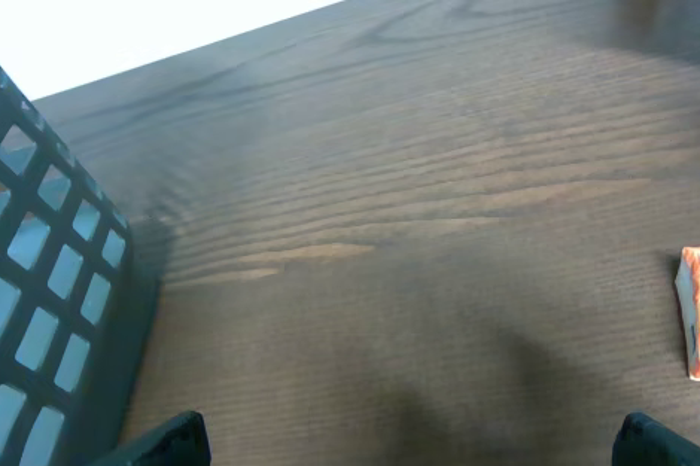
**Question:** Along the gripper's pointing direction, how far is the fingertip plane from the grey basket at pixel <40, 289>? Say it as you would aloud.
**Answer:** Four inches.

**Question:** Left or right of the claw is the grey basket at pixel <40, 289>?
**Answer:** Left.

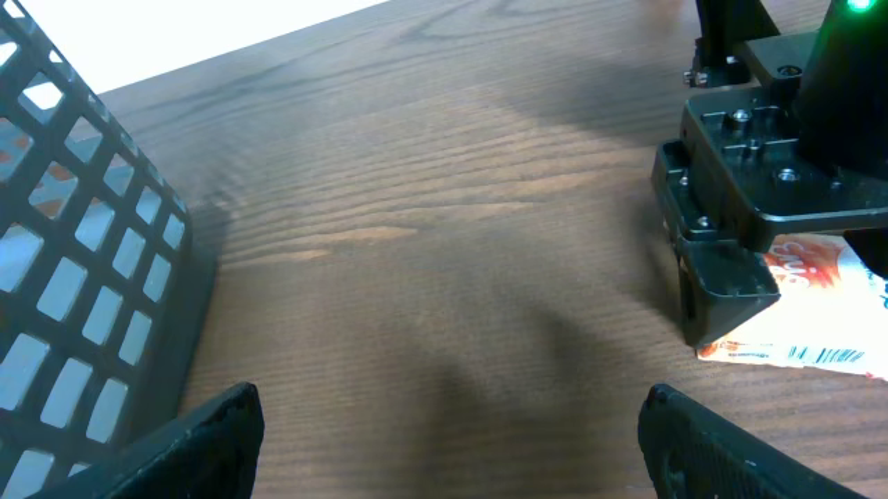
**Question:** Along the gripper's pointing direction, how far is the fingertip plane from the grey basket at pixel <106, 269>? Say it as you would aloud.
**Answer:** Four inches.

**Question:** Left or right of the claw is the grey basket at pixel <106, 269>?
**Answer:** Left.

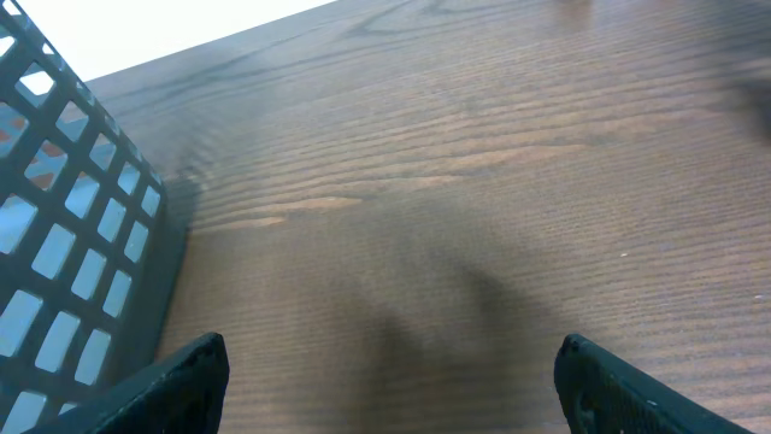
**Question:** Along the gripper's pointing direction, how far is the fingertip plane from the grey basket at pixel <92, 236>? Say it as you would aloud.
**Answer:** Four inches.

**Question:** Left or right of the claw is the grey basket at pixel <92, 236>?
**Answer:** Left.

